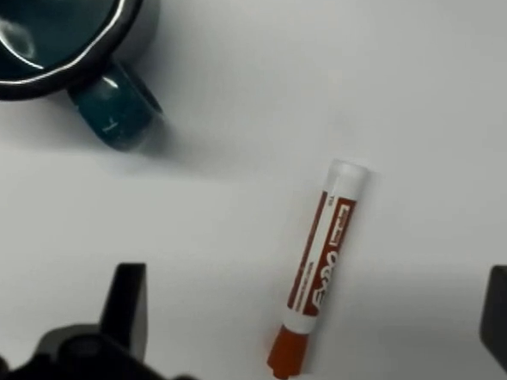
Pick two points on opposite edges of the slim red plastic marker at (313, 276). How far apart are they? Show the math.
Real span ≈ 12.4 cm
Edges: (278, 379), (352, 163)
Apparent span = √((352 - 278)² + (379 - 163)²) = 228 px
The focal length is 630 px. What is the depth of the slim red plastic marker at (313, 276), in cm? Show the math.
Distance from the camera = focal length × real span / apparent span = 630 × 12.4 / 228 = 34.3 cm
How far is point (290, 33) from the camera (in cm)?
32.3
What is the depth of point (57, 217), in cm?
34.4
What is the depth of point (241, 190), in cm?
33.7
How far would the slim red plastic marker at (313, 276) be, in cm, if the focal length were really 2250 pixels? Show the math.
Distance from the camera = focal length × real span / apparent span = 2250 × 12.4 / 228 = 122.4 cm
